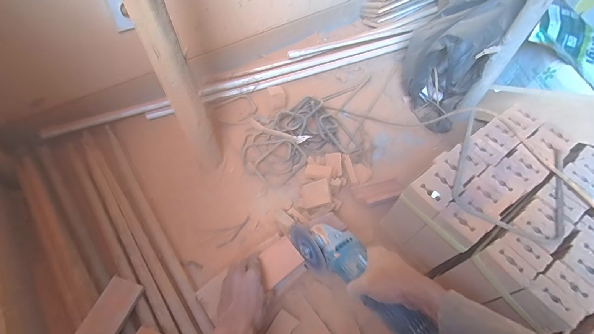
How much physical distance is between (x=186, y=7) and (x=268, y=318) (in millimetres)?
749

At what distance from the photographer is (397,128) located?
821 mm

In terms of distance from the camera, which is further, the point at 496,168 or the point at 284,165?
the point at 284,165

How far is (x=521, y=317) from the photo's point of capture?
1.429 ft

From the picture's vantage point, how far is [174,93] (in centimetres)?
53.9

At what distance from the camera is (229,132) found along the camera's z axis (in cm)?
84.9

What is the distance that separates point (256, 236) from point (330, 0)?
2.723 feet

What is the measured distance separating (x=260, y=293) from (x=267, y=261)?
88 millimetres

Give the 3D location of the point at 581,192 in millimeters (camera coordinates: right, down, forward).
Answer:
(462, 42, 483)

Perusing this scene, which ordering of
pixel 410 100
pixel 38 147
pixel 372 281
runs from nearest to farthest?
1. pixel 372 281
2. pixel 38 147
3. pixel 410 100

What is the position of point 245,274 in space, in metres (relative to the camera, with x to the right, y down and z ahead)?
(-0.084, 0.175, 0.486)

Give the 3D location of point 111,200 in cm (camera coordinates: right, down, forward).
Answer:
(-42.0, 7.5, 67.4)

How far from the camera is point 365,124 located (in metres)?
0.860

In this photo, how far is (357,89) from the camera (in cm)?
97.5

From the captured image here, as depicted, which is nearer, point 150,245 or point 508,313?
point 508,313

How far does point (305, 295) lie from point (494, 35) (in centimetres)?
75.0

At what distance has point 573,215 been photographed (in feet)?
1.555

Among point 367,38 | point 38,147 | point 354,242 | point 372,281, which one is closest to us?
point 372,281

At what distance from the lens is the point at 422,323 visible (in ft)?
1.364

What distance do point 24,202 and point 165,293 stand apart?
1.230ft

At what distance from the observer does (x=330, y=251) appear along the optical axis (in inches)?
19.83

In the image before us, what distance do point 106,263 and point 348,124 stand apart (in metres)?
0.679

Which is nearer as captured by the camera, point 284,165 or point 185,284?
point 185,284
